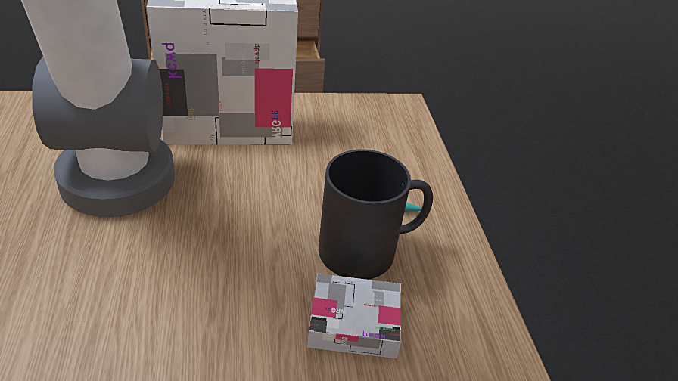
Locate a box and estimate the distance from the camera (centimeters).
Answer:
(225,69), 72.1 centimeters

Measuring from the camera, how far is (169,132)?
770 mm

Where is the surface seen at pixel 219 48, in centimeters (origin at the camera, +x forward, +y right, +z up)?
(70.1, -14.4, 17.1)

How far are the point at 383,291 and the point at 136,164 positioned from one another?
1.047ft

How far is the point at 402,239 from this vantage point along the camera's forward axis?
0.687m

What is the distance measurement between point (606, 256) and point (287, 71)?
1.600 metres

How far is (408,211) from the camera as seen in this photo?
2.353 feet

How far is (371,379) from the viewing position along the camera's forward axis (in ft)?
1.779

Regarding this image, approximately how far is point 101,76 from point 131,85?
38 millimetres

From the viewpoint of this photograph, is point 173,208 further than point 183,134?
No

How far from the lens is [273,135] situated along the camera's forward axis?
0.794 metres

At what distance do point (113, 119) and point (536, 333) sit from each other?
1.434 metres

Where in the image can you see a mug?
(362, 224)

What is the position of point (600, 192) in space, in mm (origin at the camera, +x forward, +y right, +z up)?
(2223, 993, -7)

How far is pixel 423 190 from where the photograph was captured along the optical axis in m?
0.623

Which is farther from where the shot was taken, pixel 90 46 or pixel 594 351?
pixel 594 351

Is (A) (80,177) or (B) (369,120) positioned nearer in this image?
(A) (80,177)

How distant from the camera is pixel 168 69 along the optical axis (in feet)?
2.331

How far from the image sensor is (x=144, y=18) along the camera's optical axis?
1759 millimetres
